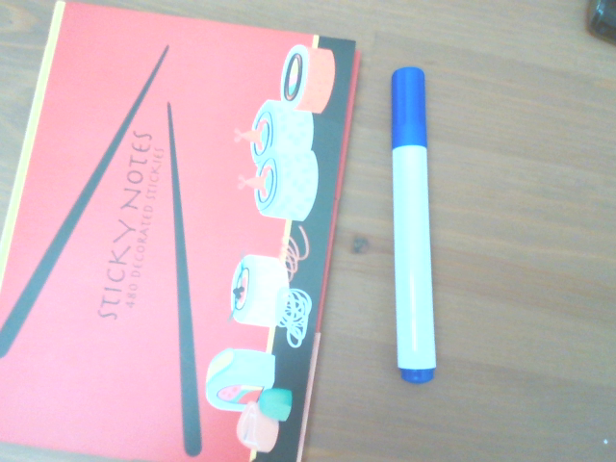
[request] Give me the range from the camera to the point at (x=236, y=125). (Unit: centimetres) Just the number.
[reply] 24.7
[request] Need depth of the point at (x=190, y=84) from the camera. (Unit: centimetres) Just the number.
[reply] 24.9
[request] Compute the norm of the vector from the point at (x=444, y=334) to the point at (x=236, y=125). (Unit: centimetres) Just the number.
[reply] 12.6
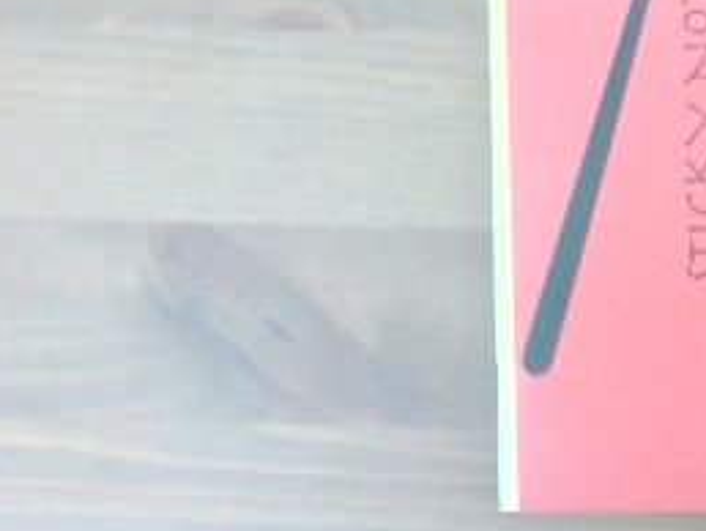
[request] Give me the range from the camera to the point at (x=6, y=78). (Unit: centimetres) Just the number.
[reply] 39.0
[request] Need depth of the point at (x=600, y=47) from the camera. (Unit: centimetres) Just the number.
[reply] 36.9
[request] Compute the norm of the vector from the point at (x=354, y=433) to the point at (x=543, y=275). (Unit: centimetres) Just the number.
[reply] 5.7
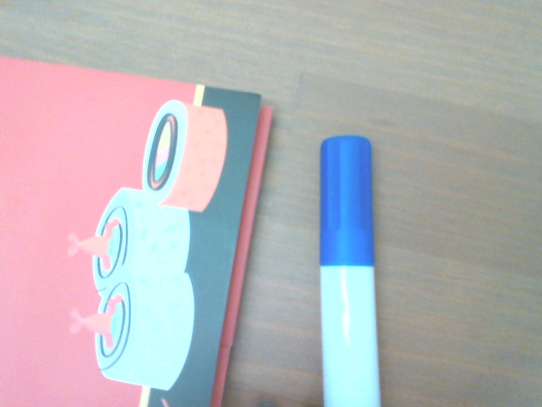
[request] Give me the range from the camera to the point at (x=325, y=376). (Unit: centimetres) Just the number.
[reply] 14.3
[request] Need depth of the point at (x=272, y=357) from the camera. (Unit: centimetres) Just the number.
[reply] 15.1
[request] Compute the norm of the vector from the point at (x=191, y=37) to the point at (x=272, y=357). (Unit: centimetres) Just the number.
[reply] 9.9
